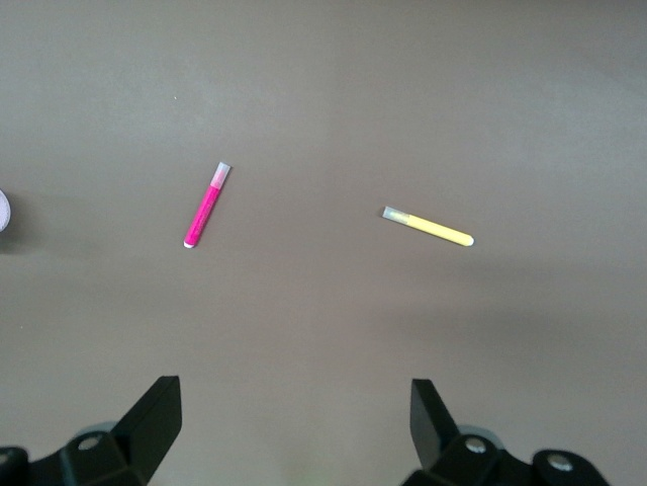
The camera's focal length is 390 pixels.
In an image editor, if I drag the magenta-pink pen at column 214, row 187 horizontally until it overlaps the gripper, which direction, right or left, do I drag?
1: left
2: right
2

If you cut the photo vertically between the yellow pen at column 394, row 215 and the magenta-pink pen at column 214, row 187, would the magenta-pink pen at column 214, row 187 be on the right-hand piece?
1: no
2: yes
1

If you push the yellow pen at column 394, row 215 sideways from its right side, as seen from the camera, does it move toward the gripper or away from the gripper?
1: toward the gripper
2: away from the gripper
1

